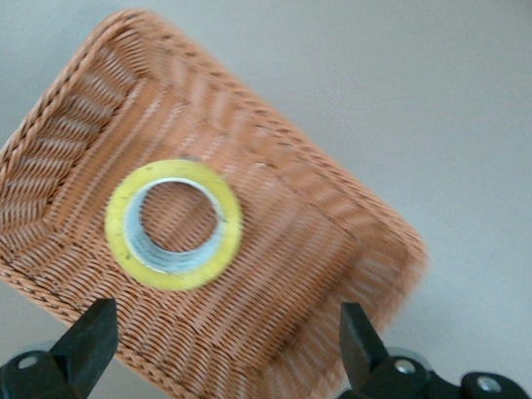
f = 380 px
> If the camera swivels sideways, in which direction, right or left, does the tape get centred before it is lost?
left
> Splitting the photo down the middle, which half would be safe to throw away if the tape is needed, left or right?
right
